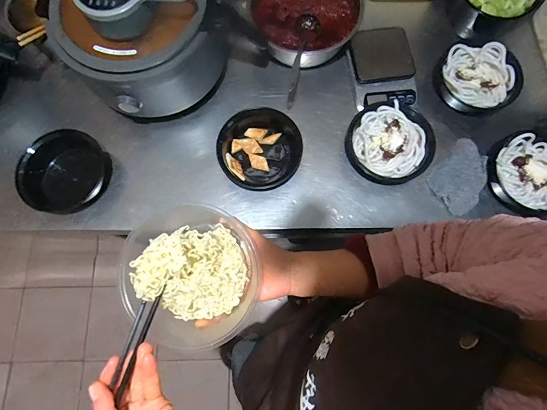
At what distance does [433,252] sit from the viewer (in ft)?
1.228

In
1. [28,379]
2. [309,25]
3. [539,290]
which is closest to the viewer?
[539,290]

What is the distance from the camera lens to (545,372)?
0.150 meters

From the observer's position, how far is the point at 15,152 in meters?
0.803

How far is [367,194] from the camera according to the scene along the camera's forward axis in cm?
67.1

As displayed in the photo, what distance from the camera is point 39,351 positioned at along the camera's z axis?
138.2cm

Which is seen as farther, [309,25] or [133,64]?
[309,25]

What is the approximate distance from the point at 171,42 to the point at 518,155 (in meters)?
0.732

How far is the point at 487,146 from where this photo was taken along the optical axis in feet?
2.268

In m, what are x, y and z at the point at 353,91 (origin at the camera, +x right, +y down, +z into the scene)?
(0.185, -0.263, 0.733)

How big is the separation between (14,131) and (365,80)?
0.851 metres

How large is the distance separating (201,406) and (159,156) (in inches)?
42.28

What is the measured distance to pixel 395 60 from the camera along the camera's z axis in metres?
0.730

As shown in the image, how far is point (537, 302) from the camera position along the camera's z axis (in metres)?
0.171

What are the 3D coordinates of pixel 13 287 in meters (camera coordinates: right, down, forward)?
(-1.173, 0.373, 1.431)

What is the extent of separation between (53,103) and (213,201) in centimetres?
48.9

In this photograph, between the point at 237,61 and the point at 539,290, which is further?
the point at 237,61

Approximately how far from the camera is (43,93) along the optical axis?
30.00 inches

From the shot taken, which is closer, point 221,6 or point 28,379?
point 221,6

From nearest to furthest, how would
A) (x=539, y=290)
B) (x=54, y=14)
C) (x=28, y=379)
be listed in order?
(x=539, y=290), (x=54, y=14), (x=28, y=379)

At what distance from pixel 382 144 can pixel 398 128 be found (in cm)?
5.0

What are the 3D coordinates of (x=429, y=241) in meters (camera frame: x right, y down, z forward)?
(0.188, 0.043, 0.381)

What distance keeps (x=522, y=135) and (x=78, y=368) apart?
5.615 feet
